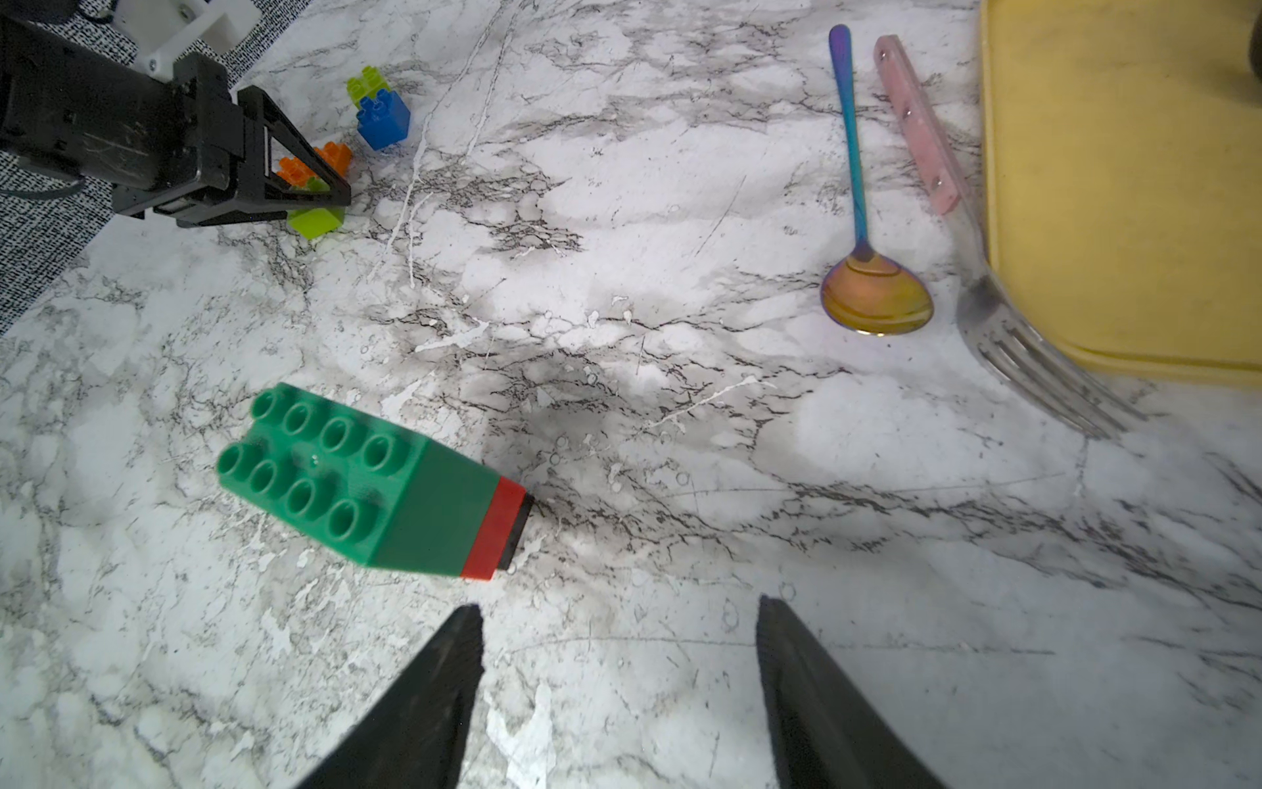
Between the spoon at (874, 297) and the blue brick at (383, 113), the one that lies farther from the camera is the blue brick.
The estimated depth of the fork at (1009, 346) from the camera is 0.163 m.
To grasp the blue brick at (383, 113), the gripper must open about 0.042 m.
